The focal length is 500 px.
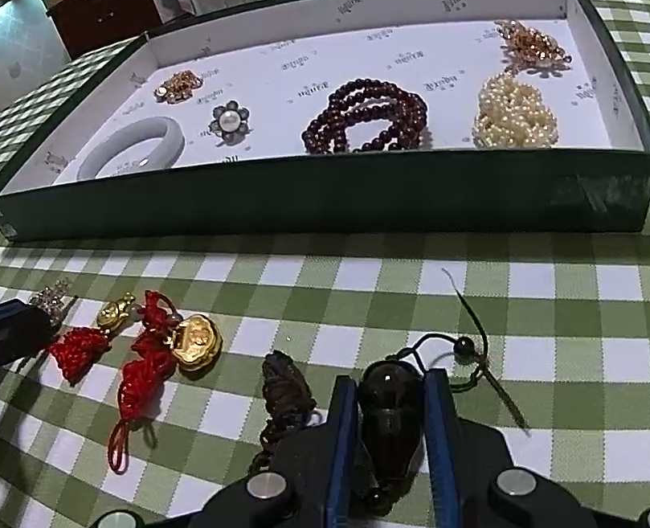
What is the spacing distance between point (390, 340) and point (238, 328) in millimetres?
52

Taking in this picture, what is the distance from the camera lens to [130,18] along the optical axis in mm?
1844

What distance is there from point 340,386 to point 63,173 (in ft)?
0.886

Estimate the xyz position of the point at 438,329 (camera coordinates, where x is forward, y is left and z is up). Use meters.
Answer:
(0.141, -0.033, -0.019)

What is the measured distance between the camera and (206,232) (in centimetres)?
20.0

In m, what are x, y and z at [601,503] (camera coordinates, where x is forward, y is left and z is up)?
(0.093, -0.064, -0.057)

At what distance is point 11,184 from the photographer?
25.5 centimetres

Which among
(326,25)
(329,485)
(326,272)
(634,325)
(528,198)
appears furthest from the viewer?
(326,25)

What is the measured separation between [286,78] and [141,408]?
0.214 m

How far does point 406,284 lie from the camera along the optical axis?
0.156 meters

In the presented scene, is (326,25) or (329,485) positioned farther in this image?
(326,25)

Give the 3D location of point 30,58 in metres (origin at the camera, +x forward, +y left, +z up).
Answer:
(2.016, 1.531, 1.028)

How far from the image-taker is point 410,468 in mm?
115

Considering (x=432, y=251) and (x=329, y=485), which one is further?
(x=432, y=251)

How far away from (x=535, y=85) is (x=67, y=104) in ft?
0.964

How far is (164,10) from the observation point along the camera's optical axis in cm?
208.2

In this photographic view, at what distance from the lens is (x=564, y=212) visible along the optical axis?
14.5 centimetres

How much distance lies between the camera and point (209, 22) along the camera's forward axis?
0.340 meters

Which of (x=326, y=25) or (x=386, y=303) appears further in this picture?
(x=326, y=25)

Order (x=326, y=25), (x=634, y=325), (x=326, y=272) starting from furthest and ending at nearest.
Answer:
(x=326, y=25) > (x=326, y=272) > (x=634, y=325)

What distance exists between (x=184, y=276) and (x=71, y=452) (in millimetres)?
81

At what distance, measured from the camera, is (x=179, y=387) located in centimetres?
15.3

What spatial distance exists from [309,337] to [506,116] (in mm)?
117
